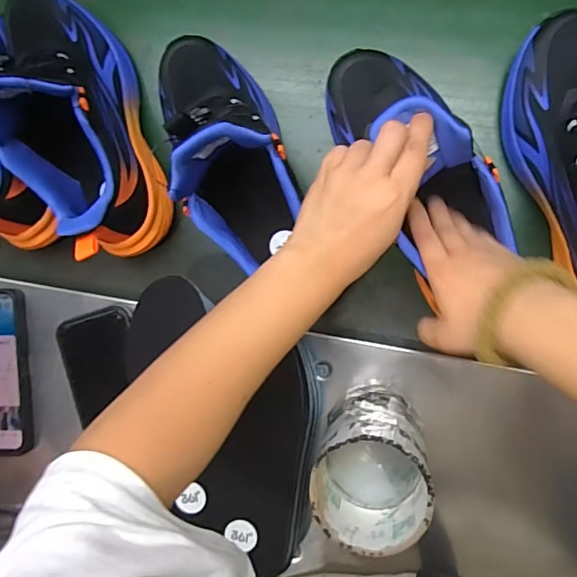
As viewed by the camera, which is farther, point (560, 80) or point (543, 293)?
point (560, 80)

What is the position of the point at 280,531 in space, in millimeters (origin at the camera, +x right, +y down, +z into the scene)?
(-7, 199, 405)

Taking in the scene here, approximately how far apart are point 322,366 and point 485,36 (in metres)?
0.326

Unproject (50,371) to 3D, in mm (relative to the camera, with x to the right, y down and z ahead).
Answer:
(-237, 83, 503)

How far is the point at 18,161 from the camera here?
0.405 meters

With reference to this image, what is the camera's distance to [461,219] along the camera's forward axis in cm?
37.6

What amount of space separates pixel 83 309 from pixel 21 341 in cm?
7.0

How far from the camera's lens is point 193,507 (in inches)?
16.61

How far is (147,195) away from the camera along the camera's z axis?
1.473 ft

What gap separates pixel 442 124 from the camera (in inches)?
12.75

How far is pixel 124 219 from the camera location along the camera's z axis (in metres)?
0.425

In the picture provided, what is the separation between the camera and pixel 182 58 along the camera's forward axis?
0.433 meters

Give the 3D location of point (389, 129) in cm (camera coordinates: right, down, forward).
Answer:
(6.1, -9.7, 29.7)

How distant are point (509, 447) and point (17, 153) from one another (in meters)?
0.620

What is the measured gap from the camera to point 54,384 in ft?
1.643

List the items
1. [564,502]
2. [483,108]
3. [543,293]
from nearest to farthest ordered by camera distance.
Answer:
[543,293] < [483,108] < [564,502]

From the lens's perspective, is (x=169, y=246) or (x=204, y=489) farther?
(x=169, y=246)

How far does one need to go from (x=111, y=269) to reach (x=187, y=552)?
0.336 meters

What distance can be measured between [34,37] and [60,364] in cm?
30.1

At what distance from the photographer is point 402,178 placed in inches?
11.81

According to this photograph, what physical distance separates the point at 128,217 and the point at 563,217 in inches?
14.06

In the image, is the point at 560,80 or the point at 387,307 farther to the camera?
the point at 387,307

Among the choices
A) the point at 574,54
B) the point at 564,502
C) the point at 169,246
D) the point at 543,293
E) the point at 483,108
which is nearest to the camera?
the point at 543,293
